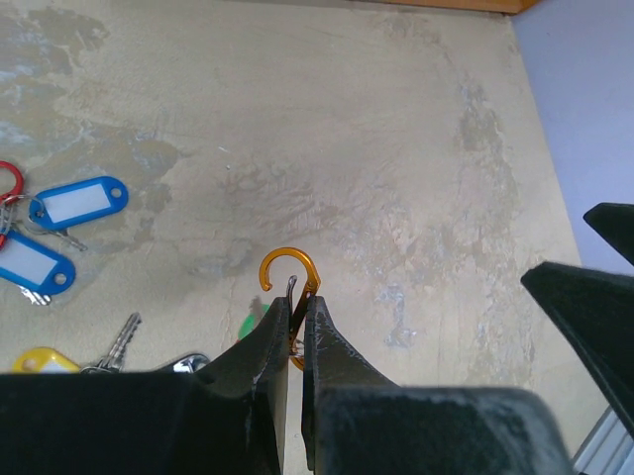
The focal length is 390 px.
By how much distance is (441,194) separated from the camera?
1.266 feet

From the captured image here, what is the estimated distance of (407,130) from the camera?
371 millimetres

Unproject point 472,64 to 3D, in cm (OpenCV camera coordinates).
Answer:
(17.5, -20.6, 44.6)

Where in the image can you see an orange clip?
(289,251)

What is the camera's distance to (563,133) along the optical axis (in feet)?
1.716

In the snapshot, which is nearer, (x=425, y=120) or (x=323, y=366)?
(x=323, y=366)

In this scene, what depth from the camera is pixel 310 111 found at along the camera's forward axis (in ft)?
1.022

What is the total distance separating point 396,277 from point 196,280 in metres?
0.174

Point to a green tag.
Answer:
(248,325)

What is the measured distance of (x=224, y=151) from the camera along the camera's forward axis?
10.50 inches

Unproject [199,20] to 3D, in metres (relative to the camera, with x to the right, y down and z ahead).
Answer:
(-0.086, -0.156, 0.269)

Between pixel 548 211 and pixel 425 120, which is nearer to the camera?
pixel 425 120

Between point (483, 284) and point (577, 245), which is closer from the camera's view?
point (483, 284)

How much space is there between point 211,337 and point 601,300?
20.7cm

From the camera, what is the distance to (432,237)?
1.215 feet

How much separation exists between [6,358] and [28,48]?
167mm

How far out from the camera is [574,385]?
0.479 m

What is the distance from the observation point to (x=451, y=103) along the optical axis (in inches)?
16.29

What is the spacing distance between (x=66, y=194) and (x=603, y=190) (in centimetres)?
59.5
